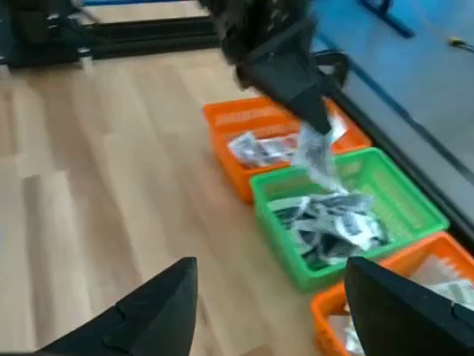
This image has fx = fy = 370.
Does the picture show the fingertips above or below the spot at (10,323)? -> above
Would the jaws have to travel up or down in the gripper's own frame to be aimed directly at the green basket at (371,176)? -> down
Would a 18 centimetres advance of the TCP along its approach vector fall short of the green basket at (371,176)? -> yep
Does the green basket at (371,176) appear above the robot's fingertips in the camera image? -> yep
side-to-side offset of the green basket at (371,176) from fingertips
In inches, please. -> right by 5.0
